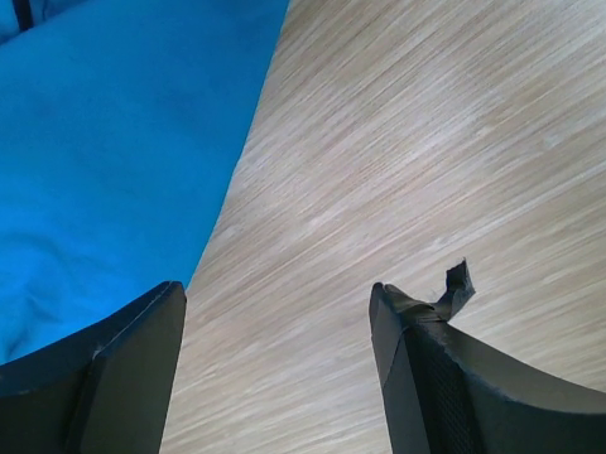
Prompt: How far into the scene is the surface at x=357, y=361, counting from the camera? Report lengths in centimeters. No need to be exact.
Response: 30

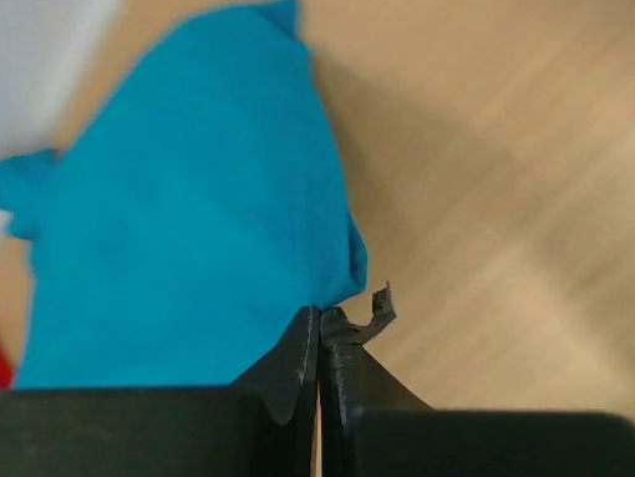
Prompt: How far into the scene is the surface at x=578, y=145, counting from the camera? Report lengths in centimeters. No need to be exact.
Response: 37

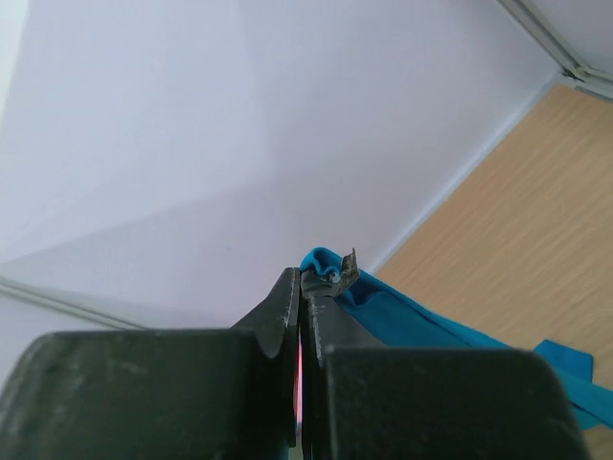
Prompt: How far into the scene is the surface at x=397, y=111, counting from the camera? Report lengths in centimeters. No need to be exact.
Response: 82

